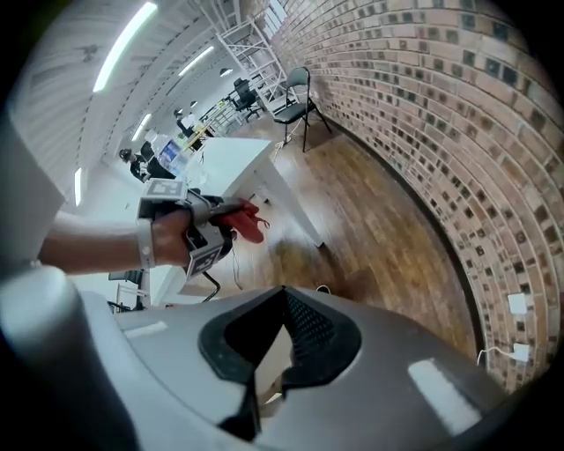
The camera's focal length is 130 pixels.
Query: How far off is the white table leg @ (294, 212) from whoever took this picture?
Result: 519 millimeters
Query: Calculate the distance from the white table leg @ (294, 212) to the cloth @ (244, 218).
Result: 266 millimeters
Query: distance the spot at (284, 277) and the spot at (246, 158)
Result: 837 millimeters
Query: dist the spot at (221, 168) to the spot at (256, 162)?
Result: 139 millimeters
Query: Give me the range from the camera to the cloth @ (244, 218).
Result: 286 millimeters
